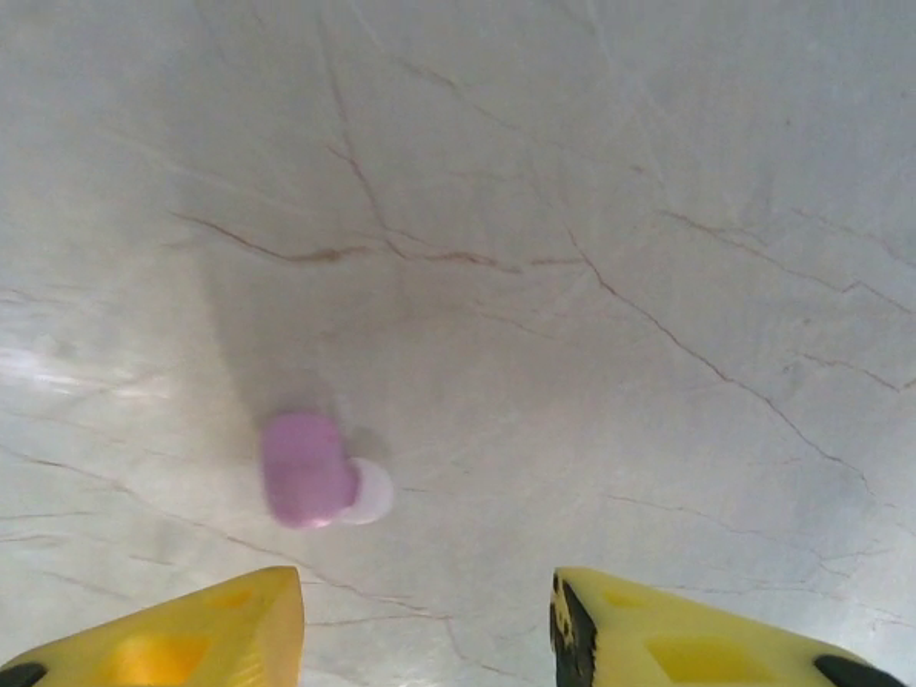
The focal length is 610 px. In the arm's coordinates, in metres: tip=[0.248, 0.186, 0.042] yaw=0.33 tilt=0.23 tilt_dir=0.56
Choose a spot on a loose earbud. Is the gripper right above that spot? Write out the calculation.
Loose earbud: at (309, 469)
Going straight down, the gripper lands at: (391, 489)
Offset right in the picture: about -0.016 m
Offset up in the picture: about 0.012 m
Picture right, in the arm's axes = (cos(yaw), sin(yaw)) = (cos(0.33), sin(0.33)) = (0.946, 0.324)
Picture up, in the arm's axes = (-sin(yaw), cos(yaw)) = (-0.324, 0.946)
Move = offset right * picture right + offset up * picture up = -0.016 * (0.946, 0.324) + 0.012 * (-0.324, 0.946) = (-0.019, 0.006) m
New position = tip + move = (0.248, 0.186) + (-0.019, 0.006) = (0.229, 0.192) m
Distance to move = sqrt((-0.019)^2 + 0.006^2) = 0.01992 m
Lined up (within 0.02 m)? 0.01992 < 0.02, so yes
